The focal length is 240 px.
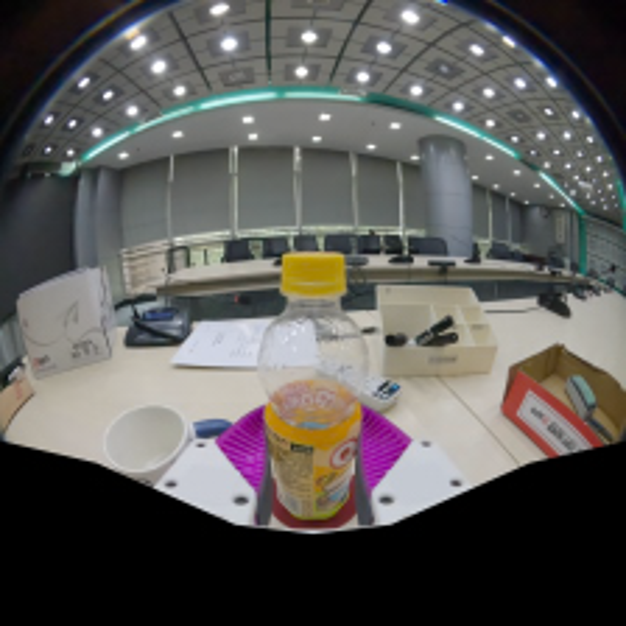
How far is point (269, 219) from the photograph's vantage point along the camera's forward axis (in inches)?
191.67

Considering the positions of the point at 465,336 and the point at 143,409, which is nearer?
the point at 143,409

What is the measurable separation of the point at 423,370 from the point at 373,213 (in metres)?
5.866

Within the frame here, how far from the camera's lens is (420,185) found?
18.440 feet

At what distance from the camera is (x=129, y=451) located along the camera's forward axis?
0.520 ft

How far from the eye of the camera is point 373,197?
17.652 ft

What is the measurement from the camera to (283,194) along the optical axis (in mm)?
4780

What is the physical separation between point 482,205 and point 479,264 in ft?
21.359

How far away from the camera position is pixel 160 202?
3.955 m

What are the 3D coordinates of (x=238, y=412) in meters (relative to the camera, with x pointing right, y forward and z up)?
(-0.104, 0.311, -0.140)

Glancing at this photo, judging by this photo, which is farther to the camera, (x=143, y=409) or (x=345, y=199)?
(x=345, y=199)

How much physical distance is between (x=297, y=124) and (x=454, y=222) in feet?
10.615

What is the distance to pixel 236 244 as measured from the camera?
14.344 ft

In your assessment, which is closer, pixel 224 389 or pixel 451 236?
pixel 224 389

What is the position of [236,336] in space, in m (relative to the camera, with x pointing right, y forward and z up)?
(-0.175, 0.534, -0.056)

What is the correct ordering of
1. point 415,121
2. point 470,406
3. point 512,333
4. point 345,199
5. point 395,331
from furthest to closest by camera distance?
point 345,199 → point 415,121 → point 512,333 → point 395,331 → point 470,406

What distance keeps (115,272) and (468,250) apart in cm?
683.6

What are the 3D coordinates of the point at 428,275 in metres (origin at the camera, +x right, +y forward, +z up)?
(0.918, 1.778, 0.294)

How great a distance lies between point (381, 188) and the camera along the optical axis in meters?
5.371

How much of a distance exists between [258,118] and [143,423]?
427.9 centimetres

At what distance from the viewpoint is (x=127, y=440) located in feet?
0.526

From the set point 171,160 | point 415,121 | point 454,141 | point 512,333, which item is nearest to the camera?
point 512,333

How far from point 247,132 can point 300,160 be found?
1.531m
